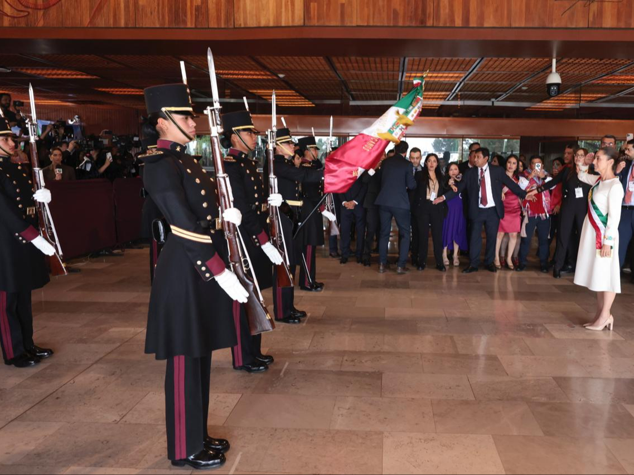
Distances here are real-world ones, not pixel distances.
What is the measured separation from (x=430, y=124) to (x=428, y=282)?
18.3 feet

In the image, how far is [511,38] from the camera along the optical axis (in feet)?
21.0

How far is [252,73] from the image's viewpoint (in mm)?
9346

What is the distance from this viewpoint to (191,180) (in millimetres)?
2687

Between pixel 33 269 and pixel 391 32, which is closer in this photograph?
pixel 33 269

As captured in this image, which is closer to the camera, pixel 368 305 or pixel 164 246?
pixel 164 246

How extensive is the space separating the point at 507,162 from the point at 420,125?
13.7 ft

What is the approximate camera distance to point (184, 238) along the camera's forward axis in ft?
8.60

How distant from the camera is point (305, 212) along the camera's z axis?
666 cm

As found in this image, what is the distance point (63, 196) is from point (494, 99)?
833cm

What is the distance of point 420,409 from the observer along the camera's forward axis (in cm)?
355

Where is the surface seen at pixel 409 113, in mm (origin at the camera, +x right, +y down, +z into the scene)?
(661, -890, 4334)

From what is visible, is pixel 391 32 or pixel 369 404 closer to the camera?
pixel 369 404

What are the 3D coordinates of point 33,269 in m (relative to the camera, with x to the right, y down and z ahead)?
(-2.04, 0.23, 4.29)

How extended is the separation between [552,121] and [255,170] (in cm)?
934

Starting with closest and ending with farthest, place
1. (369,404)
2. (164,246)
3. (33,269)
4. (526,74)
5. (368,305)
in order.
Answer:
(164,246), (369,404), (33,269), (368,305), (526,74)

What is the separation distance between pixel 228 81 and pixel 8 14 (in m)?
4.14

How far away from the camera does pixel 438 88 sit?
1099cm

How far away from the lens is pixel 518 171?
9.22 m

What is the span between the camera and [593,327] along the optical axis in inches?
207

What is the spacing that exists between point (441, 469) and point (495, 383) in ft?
4.23

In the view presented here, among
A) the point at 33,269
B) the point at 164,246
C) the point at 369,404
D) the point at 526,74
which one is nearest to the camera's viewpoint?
the point at 164,246

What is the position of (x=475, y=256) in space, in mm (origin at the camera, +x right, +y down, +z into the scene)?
(2101, 252, 8012)
